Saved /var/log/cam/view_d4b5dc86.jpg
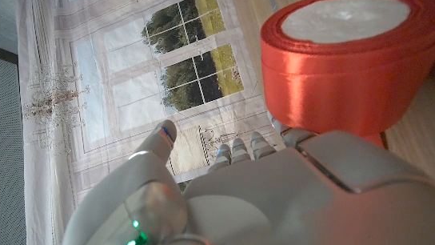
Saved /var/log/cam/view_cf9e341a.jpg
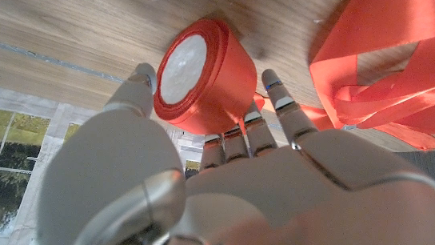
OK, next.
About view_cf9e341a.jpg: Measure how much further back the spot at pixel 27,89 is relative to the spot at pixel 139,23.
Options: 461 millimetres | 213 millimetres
213 millimetres
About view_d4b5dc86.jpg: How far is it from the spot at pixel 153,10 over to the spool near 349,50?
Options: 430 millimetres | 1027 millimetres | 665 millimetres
665 millimetres
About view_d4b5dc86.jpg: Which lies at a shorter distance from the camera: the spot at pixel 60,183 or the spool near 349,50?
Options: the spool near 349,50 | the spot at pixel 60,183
the spool near 349,50
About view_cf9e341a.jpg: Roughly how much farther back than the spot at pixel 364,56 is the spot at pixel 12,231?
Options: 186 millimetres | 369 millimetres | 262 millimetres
186 millimetres
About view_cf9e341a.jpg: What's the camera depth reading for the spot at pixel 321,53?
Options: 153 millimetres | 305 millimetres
153 millimetres
